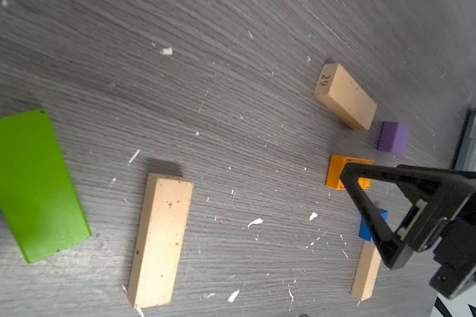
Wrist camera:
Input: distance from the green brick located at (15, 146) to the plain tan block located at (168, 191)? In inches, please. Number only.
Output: 2.9
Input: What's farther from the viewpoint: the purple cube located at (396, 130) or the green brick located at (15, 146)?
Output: purple cube
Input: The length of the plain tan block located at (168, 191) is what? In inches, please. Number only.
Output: 3.0
